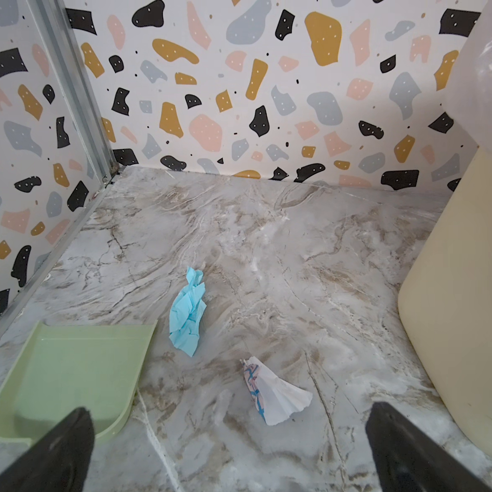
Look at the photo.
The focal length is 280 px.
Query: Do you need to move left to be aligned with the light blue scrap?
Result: Yes
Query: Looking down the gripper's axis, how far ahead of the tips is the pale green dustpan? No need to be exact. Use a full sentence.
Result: The approach depth from the fingertips to the pale green dustpan is about 152 mm.
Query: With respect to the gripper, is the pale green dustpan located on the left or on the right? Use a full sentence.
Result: With the gripper as reference, the pale green dustpan sits to the left.
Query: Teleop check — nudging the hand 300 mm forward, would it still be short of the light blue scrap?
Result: No
